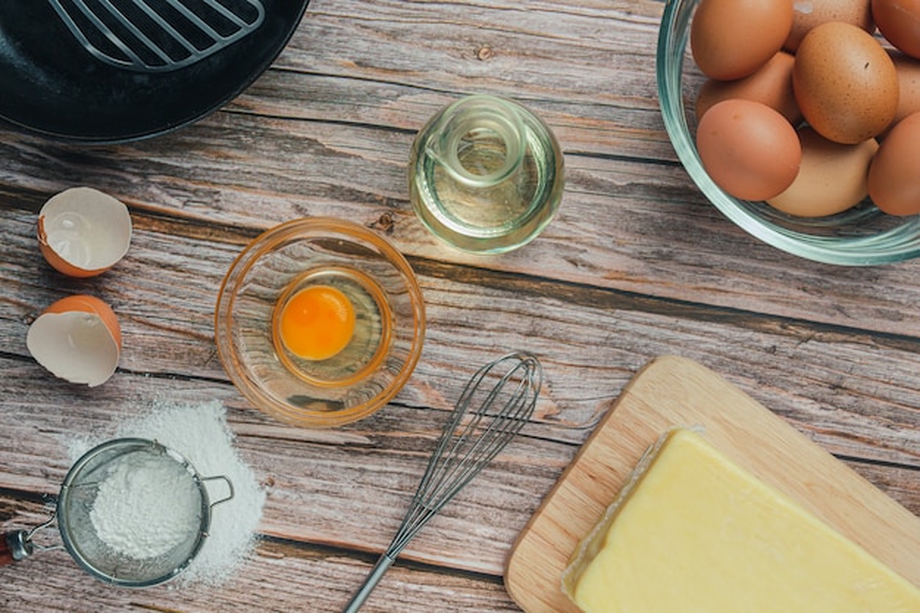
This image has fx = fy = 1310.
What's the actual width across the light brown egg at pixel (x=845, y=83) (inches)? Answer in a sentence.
The breadth of the light brown egg at pixel (x=845, y=83) is about 1.8 in.
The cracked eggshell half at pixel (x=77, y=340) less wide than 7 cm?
yes
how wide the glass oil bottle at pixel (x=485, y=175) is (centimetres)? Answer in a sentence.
The span of the glass oil bottle at pixel (x=485, y=175) from edge to edge is 7.6 cm.
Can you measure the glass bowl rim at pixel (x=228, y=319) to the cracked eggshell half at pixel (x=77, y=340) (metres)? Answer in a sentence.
The actual distance between the glass bowl rim at pixel (x=228, y=319) and the cracked eggshell half at pixel (x=77, y=340) is close to 0.077 m.
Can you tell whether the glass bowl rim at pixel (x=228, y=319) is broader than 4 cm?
yes
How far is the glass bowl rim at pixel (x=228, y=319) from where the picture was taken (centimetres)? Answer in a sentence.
The glass bowl rim at pixel (x=228, y=319) appears at a camera distance of 64.1 cm.
